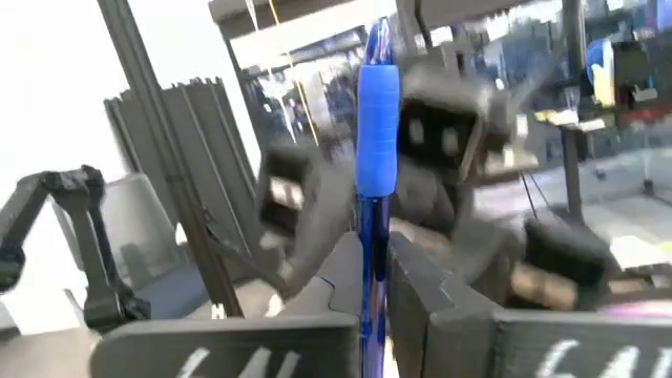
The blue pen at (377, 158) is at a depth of 0.09m.
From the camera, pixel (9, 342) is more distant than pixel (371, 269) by 2.69m.
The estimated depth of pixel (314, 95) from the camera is 3.52m.
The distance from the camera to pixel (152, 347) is 0.03m.
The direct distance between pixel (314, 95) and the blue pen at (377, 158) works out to 3.57m.
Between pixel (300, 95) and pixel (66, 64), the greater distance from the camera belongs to pixel (300, 95).
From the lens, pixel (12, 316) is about 2.77m away.
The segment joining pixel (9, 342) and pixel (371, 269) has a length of 4.05m.
